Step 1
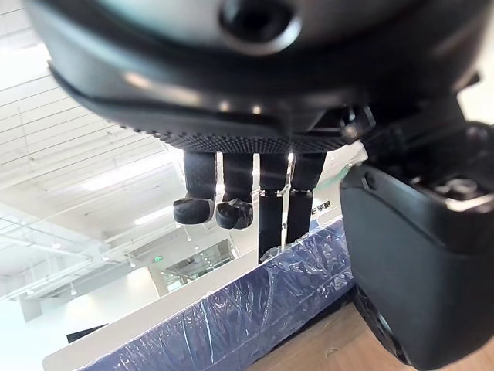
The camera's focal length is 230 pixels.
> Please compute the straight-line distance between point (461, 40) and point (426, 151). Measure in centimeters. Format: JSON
{"estimate_cm": 2.1}
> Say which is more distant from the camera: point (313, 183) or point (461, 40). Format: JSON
{"estimate": "point (313, 183)"}
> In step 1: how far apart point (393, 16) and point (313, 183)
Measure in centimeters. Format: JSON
{"estimate_cm": 11.4}
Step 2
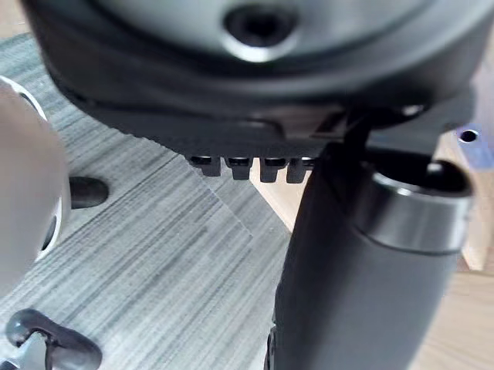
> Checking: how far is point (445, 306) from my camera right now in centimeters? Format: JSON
{"estimate_cm": 42.9}
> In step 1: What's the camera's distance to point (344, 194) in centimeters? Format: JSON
{"estimate_cm": 6.7}
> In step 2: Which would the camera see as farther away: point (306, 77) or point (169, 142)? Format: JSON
{"estimate": "point (169, 142)"}
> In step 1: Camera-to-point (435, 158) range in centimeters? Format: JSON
{"estimate_cm": 5.0}
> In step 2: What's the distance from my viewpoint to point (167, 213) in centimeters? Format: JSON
{"estimate_cm": 59.0}
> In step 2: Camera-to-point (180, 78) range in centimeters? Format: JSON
{"estimate_cm": 4.4}
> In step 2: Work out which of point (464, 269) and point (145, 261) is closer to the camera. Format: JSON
{"estimate": "point (464, 269)"}
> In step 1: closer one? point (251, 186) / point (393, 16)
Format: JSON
{"estimate": "point (393, 16)"}
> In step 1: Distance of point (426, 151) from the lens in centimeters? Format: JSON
{"estimate_cm": 5.1}
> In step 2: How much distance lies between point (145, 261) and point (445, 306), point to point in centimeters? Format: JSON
{"estimate_cm": 63.8}
